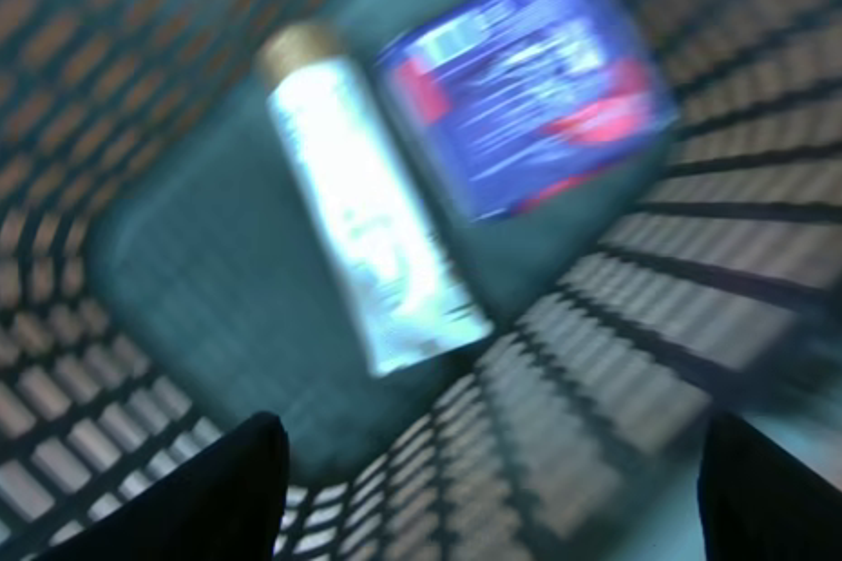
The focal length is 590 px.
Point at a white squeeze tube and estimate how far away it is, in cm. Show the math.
Position in the image: (415, 313)
Edge pixels: (304, 24), (434, 356)
Size in the image = √((434 − 304)² + (356 − 24)²) = 357 px
True size ≈ 23.2 cm
Depth = focal length × true size / size in the image = 590 × 23.2 / 357 = 38.3 cm
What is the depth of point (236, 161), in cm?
39.7
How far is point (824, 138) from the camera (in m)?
0.216
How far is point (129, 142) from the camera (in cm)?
34.6
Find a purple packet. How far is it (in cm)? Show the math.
Position in the image: (524, 84)
Edge pixels: (422, 148), (634, 29)
Size in the image = √((634 − 422)² + (148 − 29)²) = 243 px
True size ≈ 14.6 cm
Depth = focal length × true size / size in the image = 590 × 14.6 / 243 = 35.4 cm
